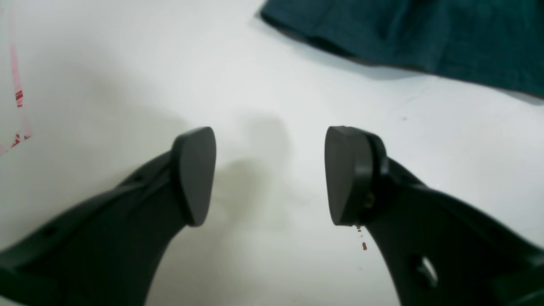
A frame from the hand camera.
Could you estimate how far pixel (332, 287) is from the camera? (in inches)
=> 6.3
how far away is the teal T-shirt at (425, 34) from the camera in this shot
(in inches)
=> 5.6
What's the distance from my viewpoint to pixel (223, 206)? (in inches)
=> 6.9
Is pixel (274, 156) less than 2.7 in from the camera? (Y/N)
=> N
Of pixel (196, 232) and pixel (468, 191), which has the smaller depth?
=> pixel (468, 191)
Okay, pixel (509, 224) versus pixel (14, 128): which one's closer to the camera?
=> pixel (509, 224)
